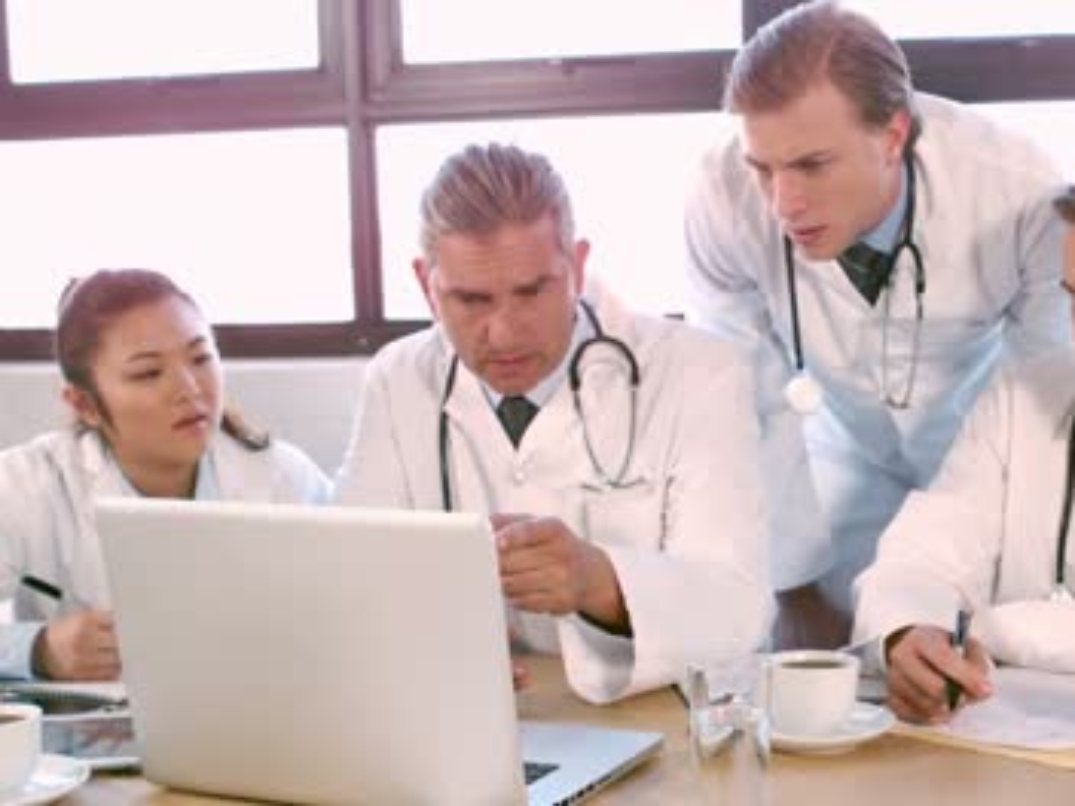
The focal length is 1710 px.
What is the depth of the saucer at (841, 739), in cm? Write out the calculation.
Edge pixels: (773, 750), (888, 710)
Physical size across the view ≈ 10.4 cm
Apparent size = √((888 - 773)² + (750 - 710)²) = 122 px
Distance = focal length · physical size / apparent size = 1710 · 10.4 / 122 = 145.8 cm
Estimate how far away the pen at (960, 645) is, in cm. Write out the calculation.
Edge pixels: (963, 609), (951, 711)
Physical size across the view ≈ 10.3 cm
Apparent size = √((963 - 951)² + (711 - 609)²) = 103 px
Distance = focal length · physical size / apparent size = 1710 · 10.3 / 103 = 171.0 cm
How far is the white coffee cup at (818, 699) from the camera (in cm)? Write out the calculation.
Edge pixels: (767, 693), (856, 693)
Physical size across the view ≈ 7.7 cm
Apparent size = 856 - 767 = 89 px
Distance = focal length · physical size / apparent size = 1710 · 7.7 / 89 = 147.9 cm
